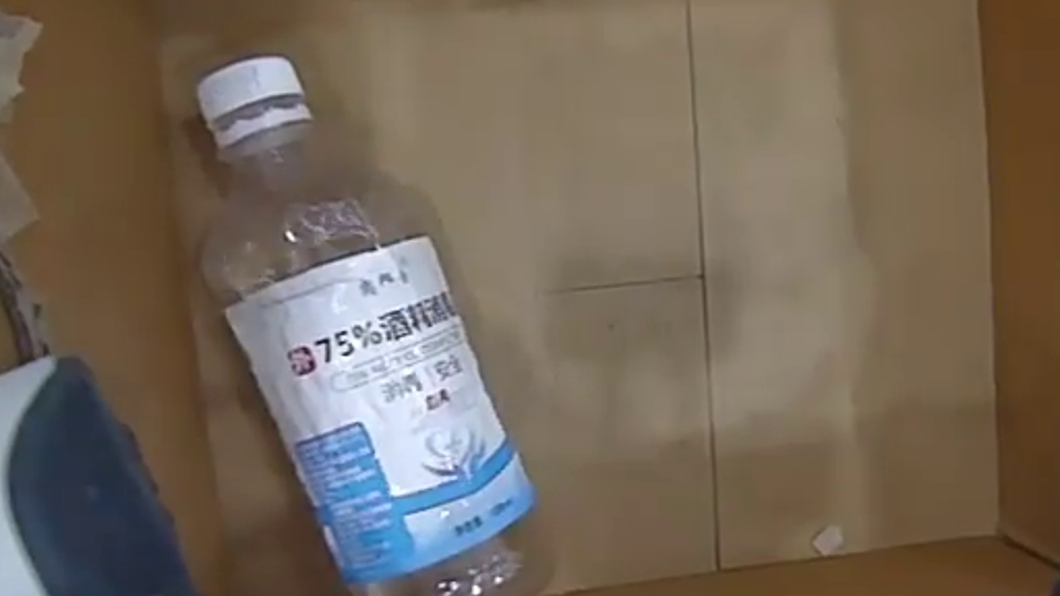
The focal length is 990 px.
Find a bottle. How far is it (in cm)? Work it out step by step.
Position in the image: (319, 265)
Edges: (261, 388), (454, 303)
Size in the image = sqrt((454 - 261)**2 + (388 - 303)**2) = 211 px
True size ~ 6.1 cm
Distance from the camera = focal length * true size / size in the image = 990 * 6.1 / 211 = 28.6 cm
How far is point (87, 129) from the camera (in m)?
0.255
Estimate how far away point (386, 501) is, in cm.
28.5
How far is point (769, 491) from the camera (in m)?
0.380
